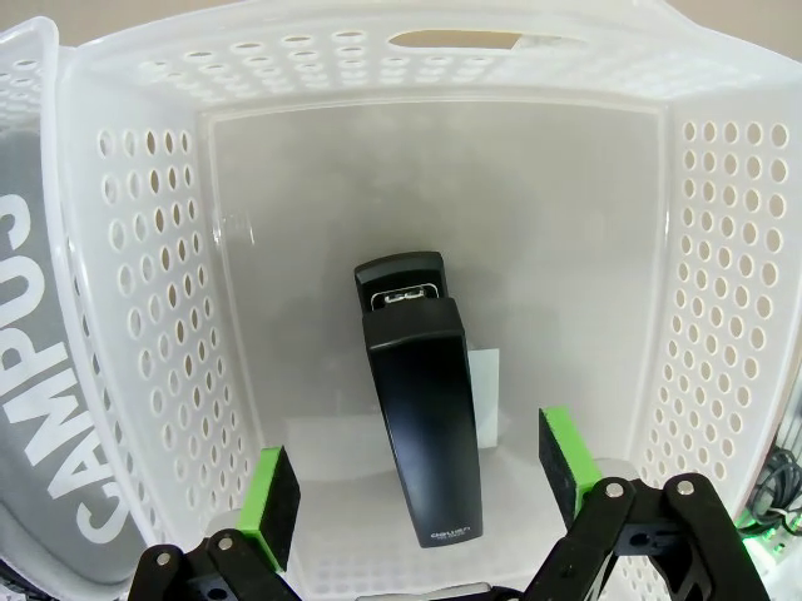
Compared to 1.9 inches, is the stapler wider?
No.

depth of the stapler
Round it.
6 inches.

